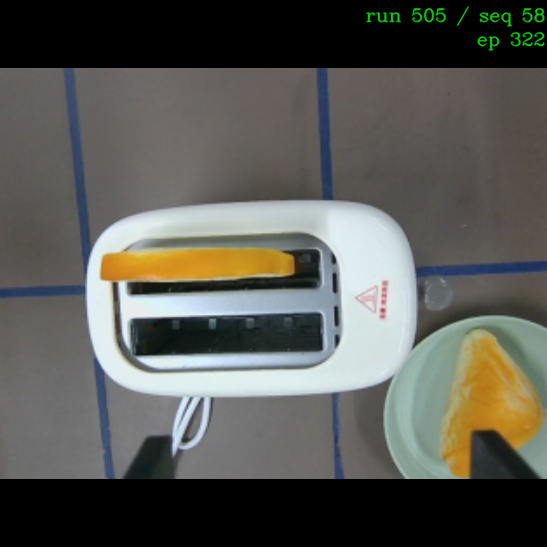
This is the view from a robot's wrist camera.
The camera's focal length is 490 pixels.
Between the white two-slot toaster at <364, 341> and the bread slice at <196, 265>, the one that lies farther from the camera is the white two-slot toaster.
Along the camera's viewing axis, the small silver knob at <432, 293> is 33.1 cm out.
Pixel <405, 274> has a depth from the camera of 30.8 cm.
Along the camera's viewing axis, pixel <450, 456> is 46.0 cm out.
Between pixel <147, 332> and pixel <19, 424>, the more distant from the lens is pixel <19, 424>.
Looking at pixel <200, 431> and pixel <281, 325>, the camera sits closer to pixel <281, 325>.
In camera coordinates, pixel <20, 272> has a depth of 50.9 cm.
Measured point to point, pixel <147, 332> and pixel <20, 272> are 24.3 cm apart.
